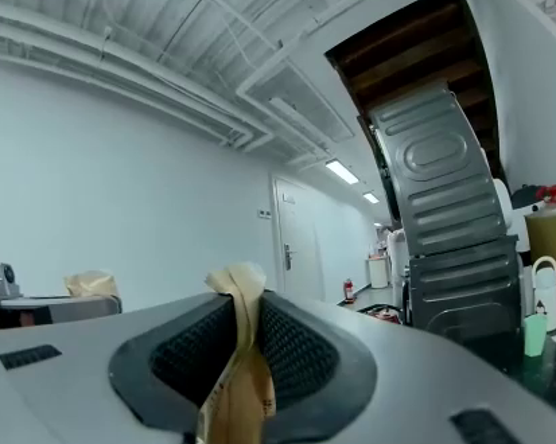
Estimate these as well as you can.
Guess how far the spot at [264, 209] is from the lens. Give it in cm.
About 237.8cm from the camera.
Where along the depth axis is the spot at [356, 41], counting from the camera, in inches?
It's about 48.4in away.
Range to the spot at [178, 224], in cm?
It's roughly 154.9cm from the lens.
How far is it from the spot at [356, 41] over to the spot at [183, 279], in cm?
Around 239.4cm.
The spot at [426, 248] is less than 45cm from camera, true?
Nope.
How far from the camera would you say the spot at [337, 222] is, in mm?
The spot at [337, 222] sits about 3832mm away.
